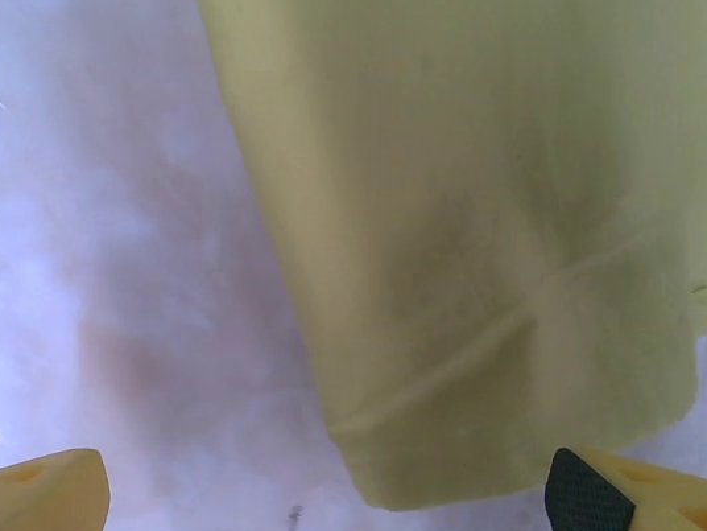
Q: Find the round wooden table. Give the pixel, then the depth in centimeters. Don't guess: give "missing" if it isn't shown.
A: missing
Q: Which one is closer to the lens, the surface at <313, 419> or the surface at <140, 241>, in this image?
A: surface at <140, 241>
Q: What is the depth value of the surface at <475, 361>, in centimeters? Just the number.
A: 17.1
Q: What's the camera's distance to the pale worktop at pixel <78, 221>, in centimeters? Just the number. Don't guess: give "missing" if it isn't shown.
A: 12.9
